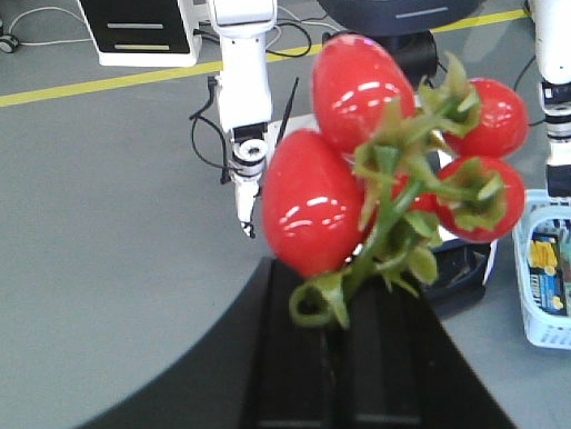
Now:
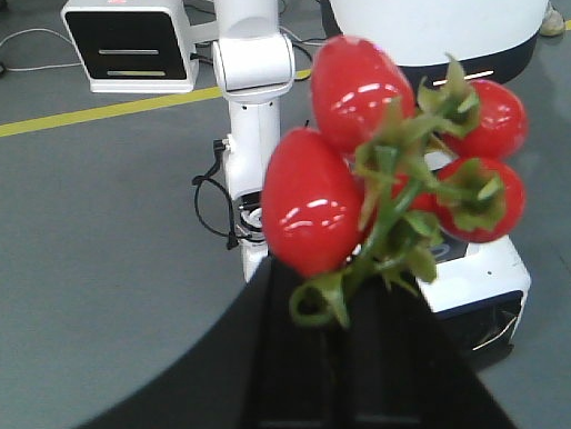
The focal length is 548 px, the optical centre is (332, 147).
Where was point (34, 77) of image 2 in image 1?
[46, 51]
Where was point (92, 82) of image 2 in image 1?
[101, 56]
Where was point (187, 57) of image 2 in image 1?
[190, 32]
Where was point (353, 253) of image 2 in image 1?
moved
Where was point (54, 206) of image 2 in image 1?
[64, 166]
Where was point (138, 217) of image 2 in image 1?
[142, 176]
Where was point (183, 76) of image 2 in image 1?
[187, 50]
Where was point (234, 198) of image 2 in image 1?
[226, 130]
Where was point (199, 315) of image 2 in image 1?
[197, 262]
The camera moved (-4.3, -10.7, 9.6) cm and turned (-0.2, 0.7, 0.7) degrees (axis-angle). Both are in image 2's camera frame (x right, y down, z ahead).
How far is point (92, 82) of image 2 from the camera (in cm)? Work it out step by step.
Same point in image 1: (101, 56)
Lens distortion: small
Corrected for the turn = (101, 56) rotated by (0.2, -0.7, -0.7) degrees = (92, 56)
Disparity in y = 56 - 82 = -26 px
Pixels from centre = 56 - 147 = -91 px
Depth = (focal length * move down - pixels from centre * move ahead) / disparity = (548 * (-10.7) - (-91) * 9.6) / (-26) = (-5863.6 - (-873.6)) / (-26) = -4990 / (-26) = 191.9 cm
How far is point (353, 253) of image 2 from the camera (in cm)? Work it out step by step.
Same point in image 1: it moved, so can't triangulate
Depth by eye ≈ 9.3 cm
